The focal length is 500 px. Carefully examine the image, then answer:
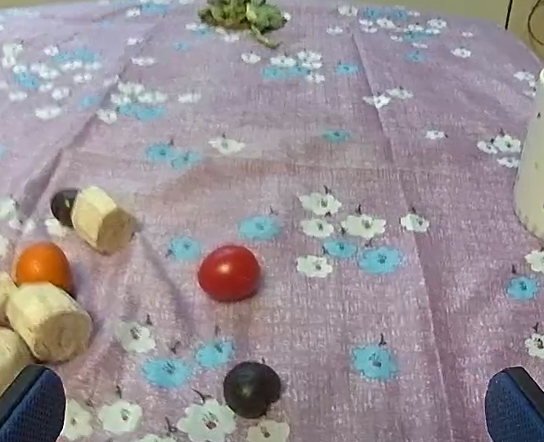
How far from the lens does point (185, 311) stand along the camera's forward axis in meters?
0.261

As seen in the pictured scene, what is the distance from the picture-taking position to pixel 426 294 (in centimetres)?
27.5

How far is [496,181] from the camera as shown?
365mm

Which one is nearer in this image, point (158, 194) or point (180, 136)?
point (158, 194)

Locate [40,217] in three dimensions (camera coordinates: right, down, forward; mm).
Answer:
(-154, -3, 310)

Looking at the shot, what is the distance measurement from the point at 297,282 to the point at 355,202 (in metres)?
0.085

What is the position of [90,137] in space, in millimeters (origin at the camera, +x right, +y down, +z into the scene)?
(-147, -68, 385)

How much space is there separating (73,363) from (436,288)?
0.203 metres

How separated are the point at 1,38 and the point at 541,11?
4.600 feet

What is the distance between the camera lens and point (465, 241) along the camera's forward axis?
311mm

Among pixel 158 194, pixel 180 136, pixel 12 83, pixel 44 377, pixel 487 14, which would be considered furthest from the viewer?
pixel 487 14

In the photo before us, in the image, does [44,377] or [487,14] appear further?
[487,14]

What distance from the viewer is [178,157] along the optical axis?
0.366 m

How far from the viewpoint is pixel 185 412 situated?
0.216 m

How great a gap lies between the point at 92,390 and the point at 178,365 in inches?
1.73

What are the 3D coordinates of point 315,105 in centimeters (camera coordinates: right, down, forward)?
(3.9, -10.4, 44.4)

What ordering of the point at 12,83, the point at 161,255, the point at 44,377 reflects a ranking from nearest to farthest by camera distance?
the point at 44,377
the point at 161,255
the point at 12,83

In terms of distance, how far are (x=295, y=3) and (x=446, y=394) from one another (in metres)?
0.600

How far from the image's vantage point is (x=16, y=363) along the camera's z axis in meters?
0.202

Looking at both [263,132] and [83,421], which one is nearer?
[83,421]

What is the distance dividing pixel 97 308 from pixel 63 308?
35 millimetres

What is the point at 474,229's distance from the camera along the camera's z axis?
319 millimetres

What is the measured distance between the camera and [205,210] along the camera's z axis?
0.324 m
